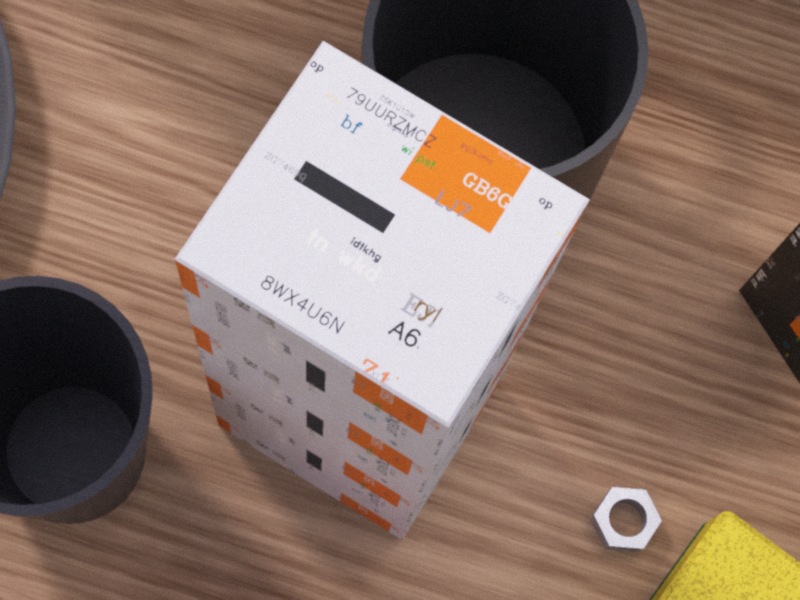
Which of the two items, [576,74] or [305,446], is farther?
[576,74]

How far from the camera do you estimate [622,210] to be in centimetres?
63.2

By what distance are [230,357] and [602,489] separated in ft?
0.583

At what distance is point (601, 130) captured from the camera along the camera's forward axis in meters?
0.600

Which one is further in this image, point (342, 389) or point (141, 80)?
point (141, 80)

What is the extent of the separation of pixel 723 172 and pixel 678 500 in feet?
0.384

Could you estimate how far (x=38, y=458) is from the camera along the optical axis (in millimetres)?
597

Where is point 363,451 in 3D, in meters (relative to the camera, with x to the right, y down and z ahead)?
(-0.010, 0.041, 0.491)

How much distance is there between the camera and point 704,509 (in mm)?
608

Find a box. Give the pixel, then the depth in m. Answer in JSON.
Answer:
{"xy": [368, 285], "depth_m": 0.408}

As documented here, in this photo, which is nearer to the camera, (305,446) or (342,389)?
(342,389)

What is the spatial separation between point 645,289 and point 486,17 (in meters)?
0.108

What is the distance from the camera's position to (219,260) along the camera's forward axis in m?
0.407

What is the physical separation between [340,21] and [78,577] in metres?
0.213

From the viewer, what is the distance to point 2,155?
0.605m

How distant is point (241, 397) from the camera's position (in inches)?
20.73

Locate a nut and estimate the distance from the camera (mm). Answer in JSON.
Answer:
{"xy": [644, 511], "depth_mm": 598}

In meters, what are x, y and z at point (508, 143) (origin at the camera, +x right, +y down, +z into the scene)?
(0.038, -0.054, 0.632)

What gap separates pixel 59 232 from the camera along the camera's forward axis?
2.036 feet
